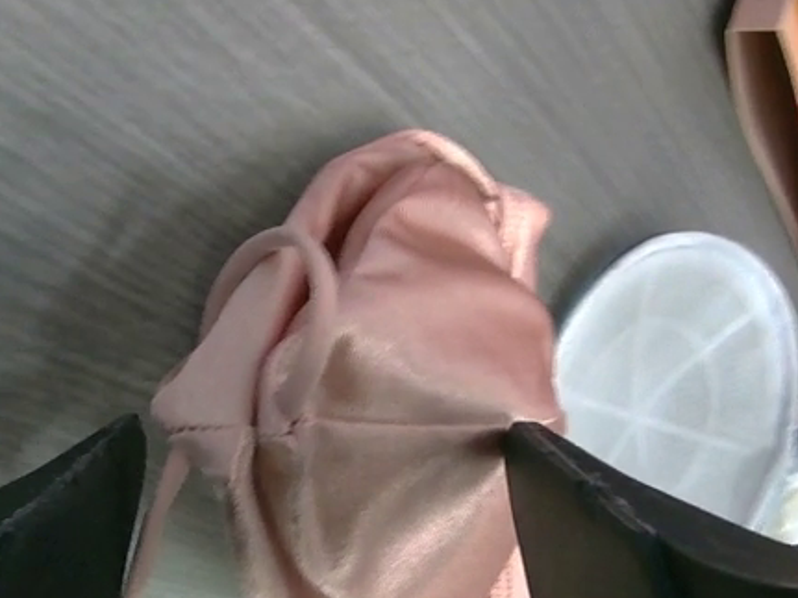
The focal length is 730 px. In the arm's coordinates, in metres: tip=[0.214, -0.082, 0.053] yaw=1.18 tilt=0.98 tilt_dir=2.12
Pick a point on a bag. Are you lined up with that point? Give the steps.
Bag: at (352, 386)
Where the gripper would land if lowered vertically: (331, 437)
Offset right in the image ≈ -0.009 m (as if seen from straight overhead; perspective puts the point's pixel right of the landing spot)
Offset up in the image ≈ 0.015 m
Image right, in the arm's axes = (cos(yaw), sin(yaw)) = (cos(1.18), sin(1.18)) = (0.381, 0.925)
Image up, in the arm's axes = (-sin(yaw), cos(yaw)) = (-0.925, 0.381)
Move = offset right * image right + offset up * image up = -0.009 * (0.381, 0.925) + 0.015 * (-0.925, 0.381) = (-0.017, -0.003) m
Goal = tip + move = (0.214, -0.082) + (-0.017, -0.003) = (0.197, -0.085) m
Distance to move = sqrt((-0.017)^2 + (-0.003)^2) = 0.017 m
Lined up (within 0.02 m)? 0.017 < 0.02, so yes
